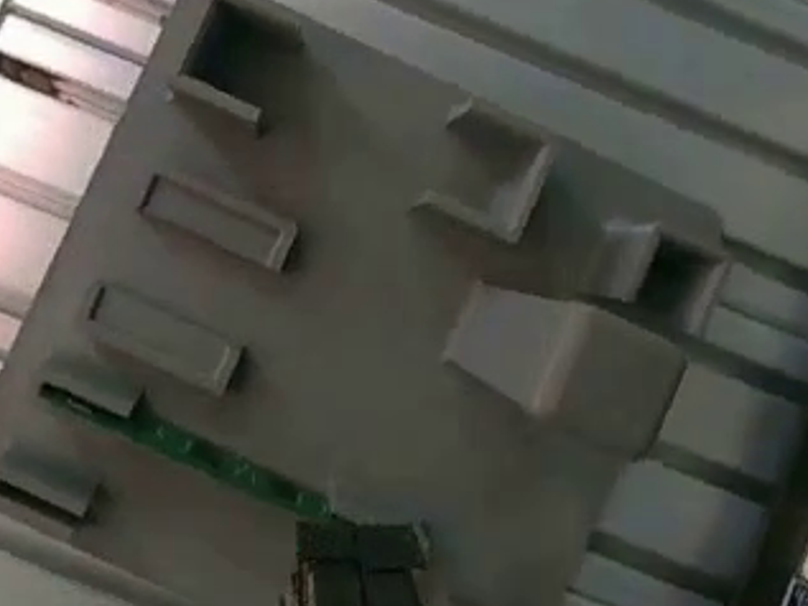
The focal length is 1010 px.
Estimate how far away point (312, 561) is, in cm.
15.0
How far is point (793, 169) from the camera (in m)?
0.379
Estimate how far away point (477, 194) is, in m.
0.366
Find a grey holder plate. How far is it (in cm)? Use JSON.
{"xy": [383, 291], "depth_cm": 36.4}
